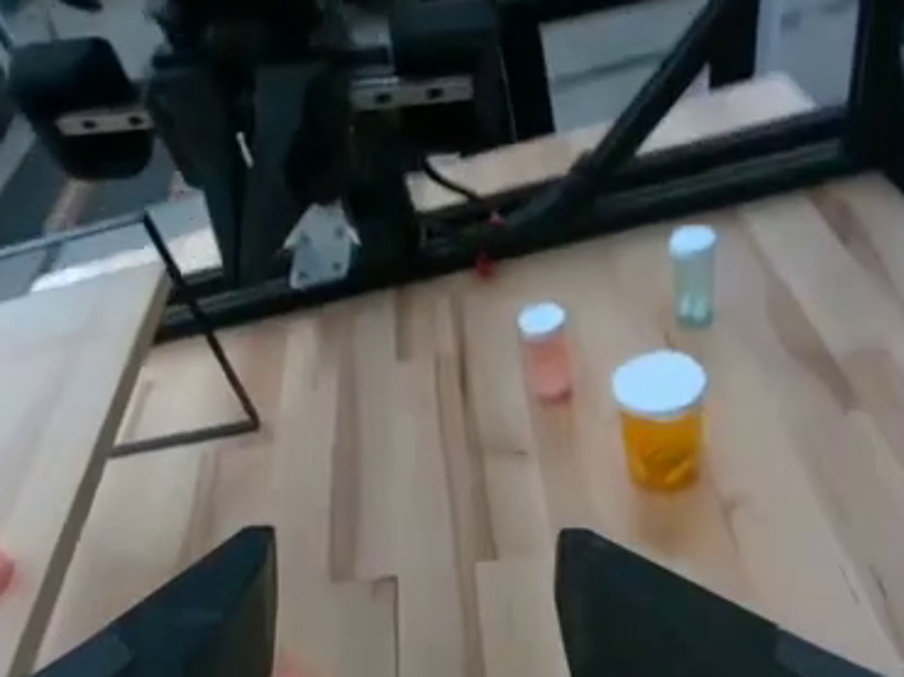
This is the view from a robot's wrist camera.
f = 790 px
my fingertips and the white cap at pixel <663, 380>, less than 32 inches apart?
yes
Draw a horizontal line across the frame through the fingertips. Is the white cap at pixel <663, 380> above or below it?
above
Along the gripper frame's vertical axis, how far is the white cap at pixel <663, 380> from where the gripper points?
2.4 inches down
